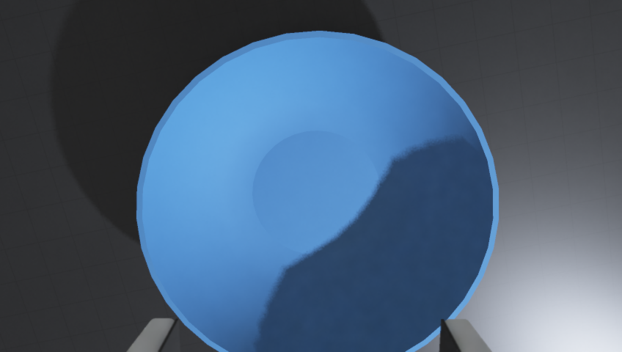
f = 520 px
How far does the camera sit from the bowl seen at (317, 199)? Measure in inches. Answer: 12.5
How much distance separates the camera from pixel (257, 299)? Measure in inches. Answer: 12.3
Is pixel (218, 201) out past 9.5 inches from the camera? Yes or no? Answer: Yes
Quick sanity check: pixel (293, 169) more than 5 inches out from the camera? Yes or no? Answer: Yes
